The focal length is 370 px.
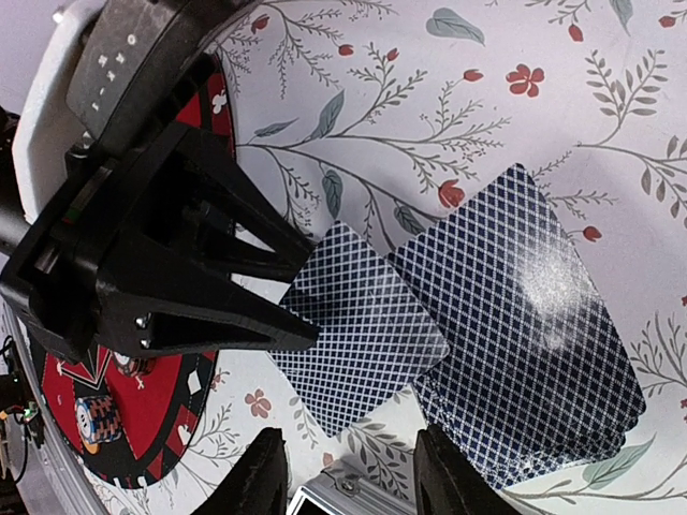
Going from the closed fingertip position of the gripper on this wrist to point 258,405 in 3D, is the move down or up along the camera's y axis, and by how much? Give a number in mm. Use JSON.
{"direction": "down", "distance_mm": 26}

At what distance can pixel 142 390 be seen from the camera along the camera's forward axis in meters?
0.226

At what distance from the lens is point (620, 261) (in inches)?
4.28

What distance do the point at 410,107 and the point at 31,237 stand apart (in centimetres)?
15.3

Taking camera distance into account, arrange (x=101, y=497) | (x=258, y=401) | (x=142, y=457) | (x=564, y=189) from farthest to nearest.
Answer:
(x=101, y=497) → (x=142, y=457) → (x=258, y=401) → (x=564, y=189)

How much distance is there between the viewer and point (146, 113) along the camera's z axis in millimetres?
63

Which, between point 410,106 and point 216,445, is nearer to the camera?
point 410,106

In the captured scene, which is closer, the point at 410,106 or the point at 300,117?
the point at 410,106

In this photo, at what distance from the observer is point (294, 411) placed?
16.7 centimetres

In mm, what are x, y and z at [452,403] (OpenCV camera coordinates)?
(37, 50, 114)

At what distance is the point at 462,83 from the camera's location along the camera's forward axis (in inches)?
5.57

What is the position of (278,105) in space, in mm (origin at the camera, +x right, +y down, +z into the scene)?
(-36, -82, 187)

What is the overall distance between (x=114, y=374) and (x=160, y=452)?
0.077 meters

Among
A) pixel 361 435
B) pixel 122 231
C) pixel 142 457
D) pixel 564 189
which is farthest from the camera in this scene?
pixel 142 457

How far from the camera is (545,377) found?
0.100 metres

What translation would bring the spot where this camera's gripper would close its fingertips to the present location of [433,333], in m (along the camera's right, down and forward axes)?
(0.027, -0.027, 0.023)

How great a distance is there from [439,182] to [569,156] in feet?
0.179

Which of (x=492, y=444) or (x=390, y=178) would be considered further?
(x=390, y=178)

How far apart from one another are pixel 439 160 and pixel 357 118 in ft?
0.150

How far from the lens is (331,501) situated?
12.1 centimetres

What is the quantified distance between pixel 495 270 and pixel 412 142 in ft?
0.227

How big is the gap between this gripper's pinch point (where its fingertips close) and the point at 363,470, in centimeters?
7.1

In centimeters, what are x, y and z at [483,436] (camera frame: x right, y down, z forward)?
(4.7, 6.1, 10.8)

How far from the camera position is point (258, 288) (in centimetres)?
18.1

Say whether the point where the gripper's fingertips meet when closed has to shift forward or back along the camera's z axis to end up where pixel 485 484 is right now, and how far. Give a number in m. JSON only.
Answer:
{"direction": "back", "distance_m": 0.032}

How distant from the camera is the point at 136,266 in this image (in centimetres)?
9.2

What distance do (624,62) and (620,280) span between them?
92mm
